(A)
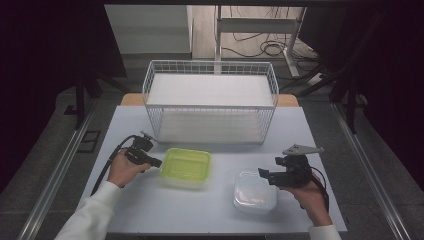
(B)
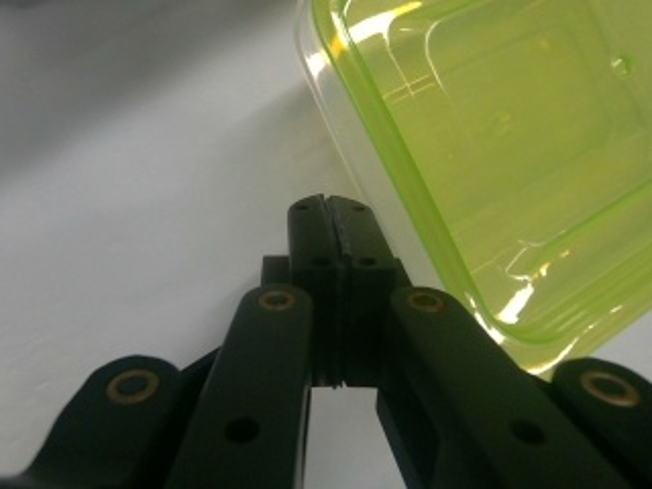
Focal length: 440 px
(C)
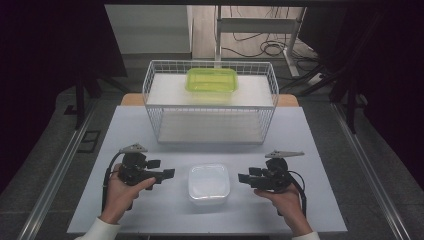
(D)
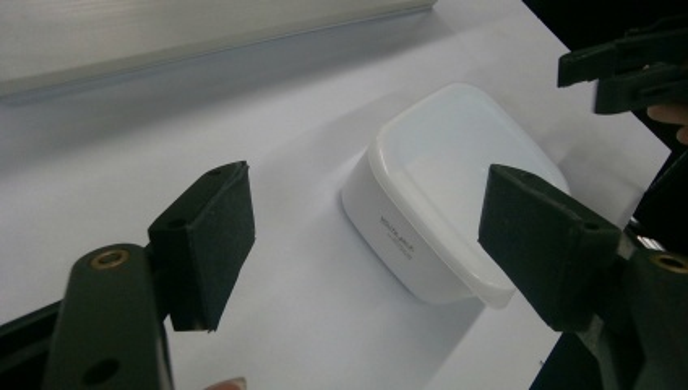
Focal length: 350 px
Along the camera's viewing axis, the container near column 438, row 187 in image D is 189 mm out.
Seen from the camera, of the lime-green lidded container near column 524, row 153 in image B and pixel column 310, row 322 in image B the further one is the lime-green lidded container near column 524, row 153 in image B.
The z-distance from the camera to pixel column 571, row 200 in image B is 171 mm.
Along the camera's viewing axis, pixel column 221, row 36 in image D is 244 mm out.
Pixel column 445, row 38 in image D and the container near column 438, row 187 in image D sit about 263 mm from each other.
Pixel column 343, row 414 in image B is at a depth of 138 mm.
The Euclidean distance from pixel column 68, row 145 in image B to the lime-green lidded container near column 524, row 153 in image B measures 153 mm.
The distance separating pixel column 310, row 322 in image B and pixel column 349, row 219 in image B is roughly 39 mm.
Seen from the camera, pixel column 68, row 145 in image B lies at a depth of 120 mm.
